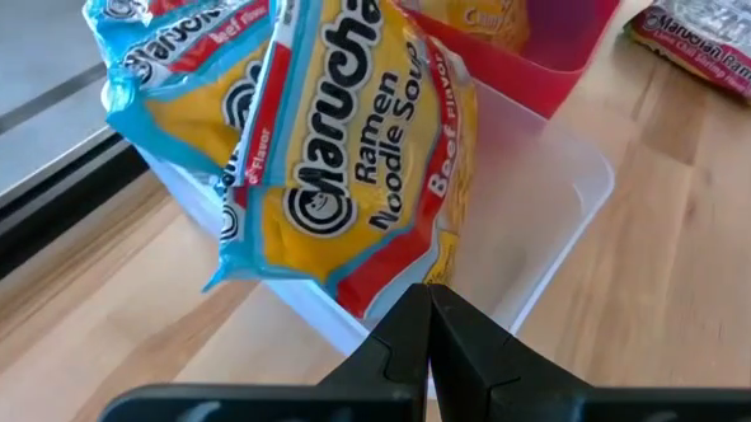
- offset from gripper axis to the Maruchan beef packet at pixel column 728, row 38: right 0.250 meters, up 0.089 meters
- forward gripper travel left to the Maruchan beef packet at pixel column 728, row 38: 0.254 meters
